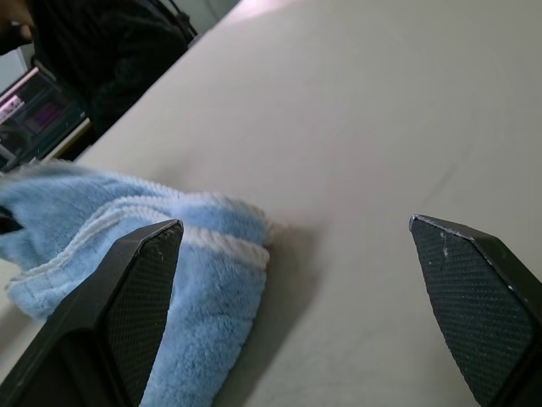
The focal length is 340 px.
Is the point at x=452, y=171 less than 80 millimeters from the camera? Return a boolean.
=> false
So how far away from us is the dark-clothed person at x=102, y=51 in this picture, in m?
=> 0.867 meters
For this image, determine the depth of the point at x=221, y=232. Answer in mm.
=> 155 millimeters
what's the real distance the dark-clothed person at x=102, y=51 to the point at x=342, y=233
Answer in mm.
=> 944 millimeters
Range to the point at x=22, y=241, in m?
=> 0.213 meters
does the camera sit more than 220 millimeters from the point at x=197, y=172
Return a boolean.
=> true
